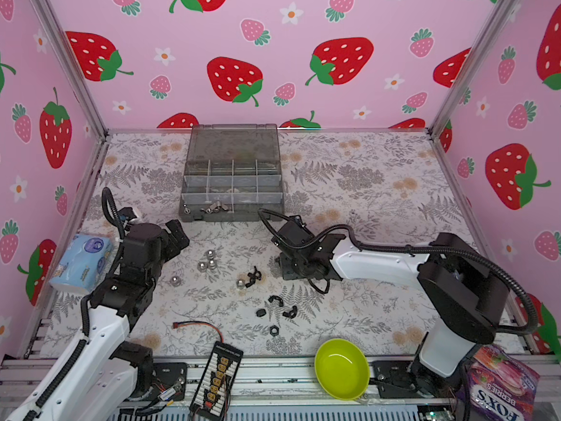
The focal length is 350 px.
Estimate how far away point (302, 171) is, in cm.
112.3
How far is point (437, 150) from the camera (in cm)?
124.6
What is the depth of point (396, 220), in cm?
101.3
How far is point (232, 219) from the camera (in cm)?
99.3
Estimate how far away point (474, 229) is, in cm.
104.7
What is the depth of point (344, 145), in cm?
120.3
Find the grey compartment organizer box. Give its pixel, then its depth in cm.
(235, 174), 112.1 cm
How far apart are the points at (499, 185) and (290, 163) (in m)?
0.585
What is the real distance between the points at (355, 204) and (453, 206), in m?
0.292
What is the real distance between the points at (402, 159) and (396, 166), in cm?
3.9
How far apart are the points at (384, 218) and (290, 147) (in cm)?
37.3
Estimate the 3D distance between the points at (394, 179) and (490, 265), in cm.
70.8
